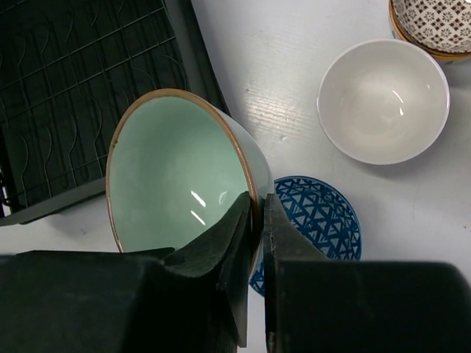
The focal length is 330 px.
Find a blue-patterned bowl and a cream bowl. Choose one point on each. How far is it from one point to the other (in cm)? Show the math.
Blue-patterned bowl: pixel (317, 210), depth ≈ 29.9 cm
Cream bowl: pixel (383, 95), depth ≈ 34.1 cm
Gap in the image plane ≈ 13.8 cm
Depth gap = 34.1 − 29.9 = 4.2 cm
Distance = √(gap in the image plane² + depth gap²) = √(13.8² + 4.2²) = 14.4 cm
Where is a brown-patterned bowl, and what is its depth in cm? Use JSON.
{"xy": [457, 8], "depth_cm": 32.3}
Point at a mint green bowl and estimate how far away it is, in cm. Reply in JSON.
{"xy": [182, 159], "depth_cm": 20.2}
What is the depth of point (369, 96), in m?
0.35
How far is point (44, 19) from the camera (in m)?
0.42
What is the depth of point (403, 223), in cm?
34.5
